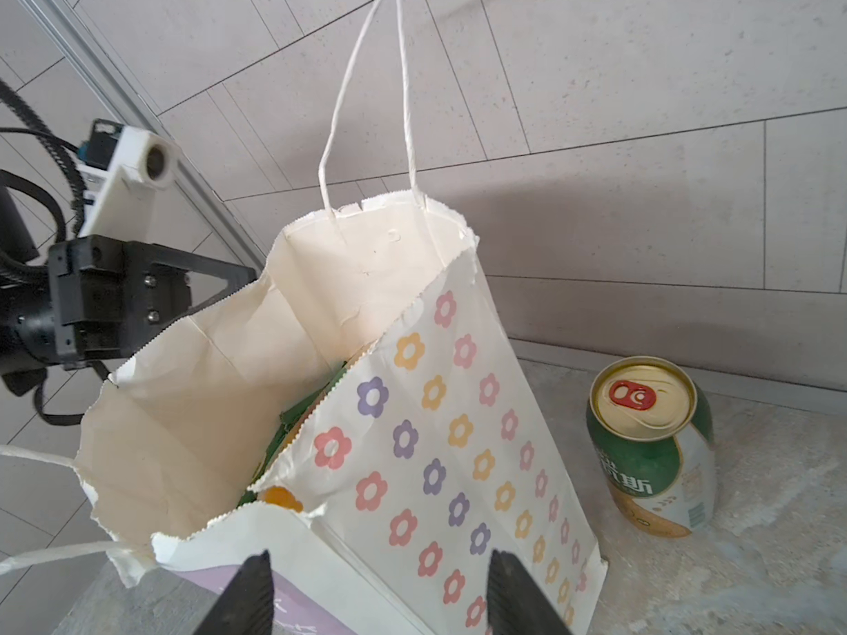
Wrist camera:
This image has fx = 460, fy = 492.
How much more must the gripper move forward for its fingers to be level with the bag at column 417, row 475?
Approx. 6.6 cm.

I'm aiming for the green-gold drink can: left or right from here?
Right.

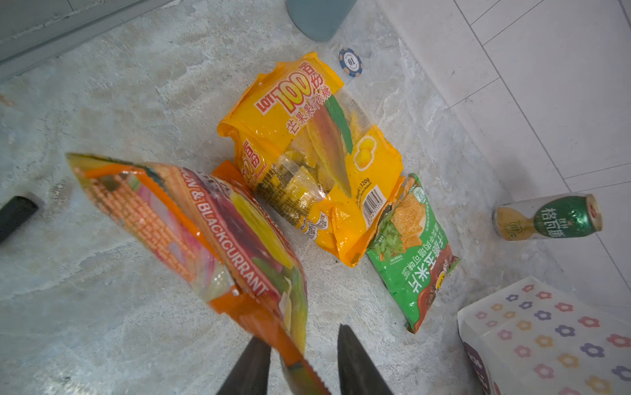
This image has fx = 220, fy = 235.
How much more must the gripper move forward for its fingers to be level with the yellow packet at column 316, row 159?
Approx. 12.7 cm.

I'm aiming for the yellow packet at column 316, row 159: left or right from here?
Right.

